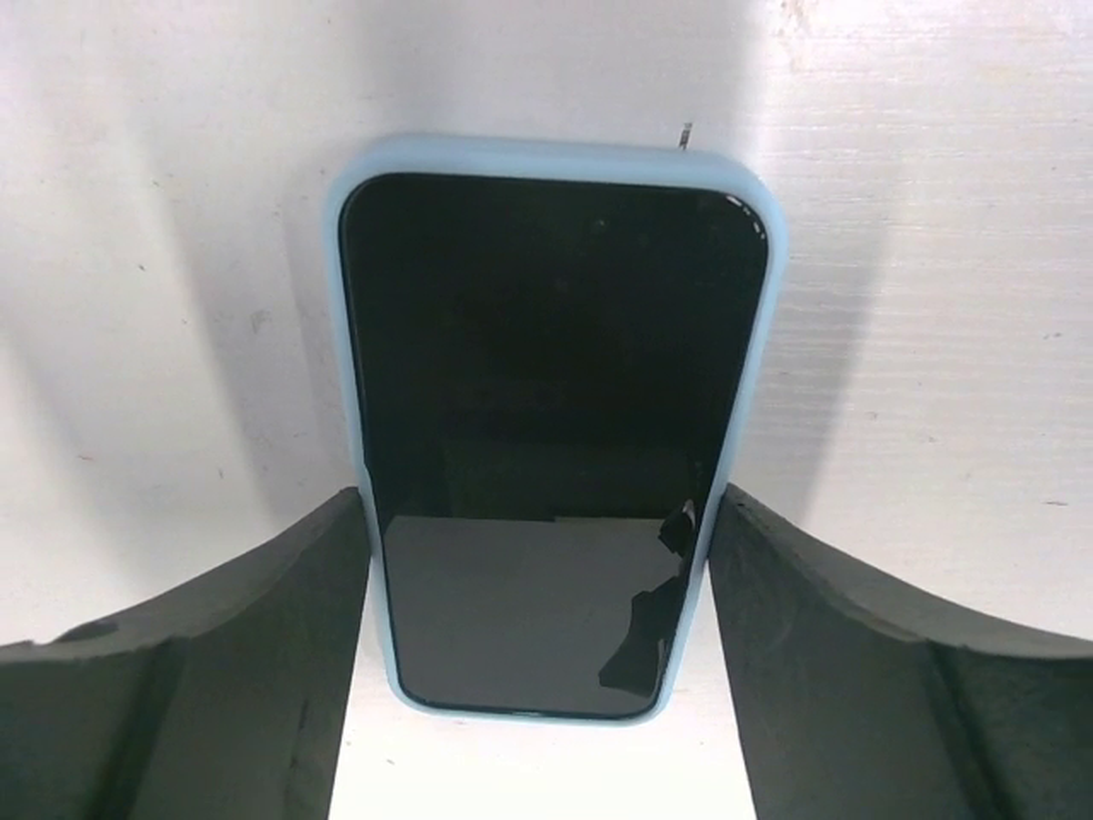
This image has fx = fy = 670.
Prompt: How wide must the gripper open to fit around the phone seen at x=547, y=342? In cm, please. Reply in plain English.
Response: Side to side, the width of the phone seen at x=547, y=342 is about 7.3 centimeters.

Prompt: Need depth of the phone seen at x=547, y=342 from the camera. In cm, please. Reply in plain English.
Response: From the look of it, the phone seen at x=547, y=342 is 11.4 centimeters from the camera.

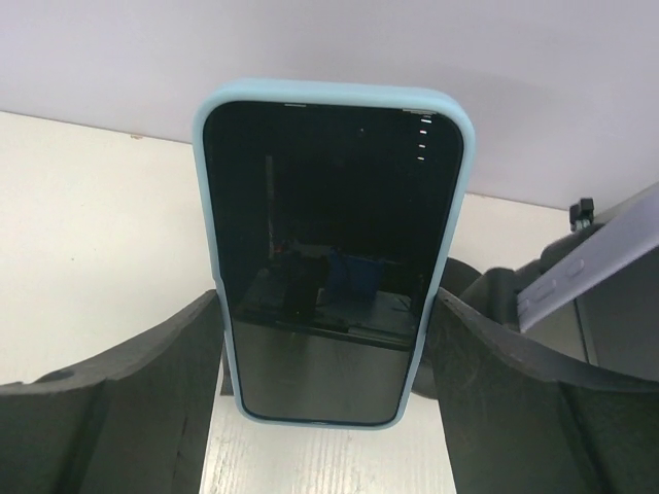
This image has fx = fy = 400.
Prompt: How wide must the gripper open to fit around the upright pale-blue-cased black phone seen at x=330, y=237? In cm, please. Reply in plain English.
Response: Side to side, the width of the upright pale-blue-cased black phone seen at x=330, y=237 is about 7.3 centimeters.

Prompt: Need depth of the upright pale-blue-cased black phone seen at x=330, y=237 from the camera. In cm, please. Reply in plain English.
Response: From the look of it, the upright pale-blue-cased black phone seen at x=330, y=237 is 12.1 centimeters from the camera.

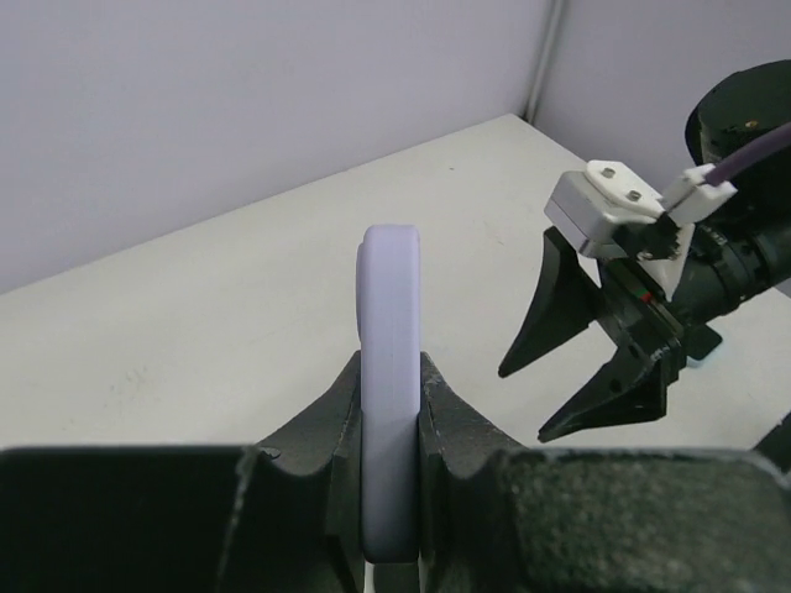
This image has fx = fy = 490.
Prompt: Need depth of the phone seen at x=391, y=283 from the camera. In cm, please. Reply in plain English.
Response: From the look of it, the phone seen at x=391, y=283 is 10.3 centimeters from the camera.

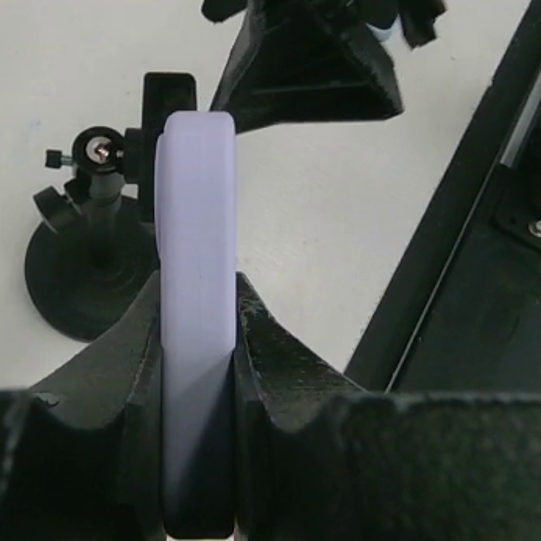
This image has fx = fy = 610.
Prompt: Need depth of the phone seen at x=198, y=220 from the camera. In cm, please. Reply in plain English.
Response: From the look of it, the phone seen at x=198, y=220 is 10.3 centimeters from the camera.

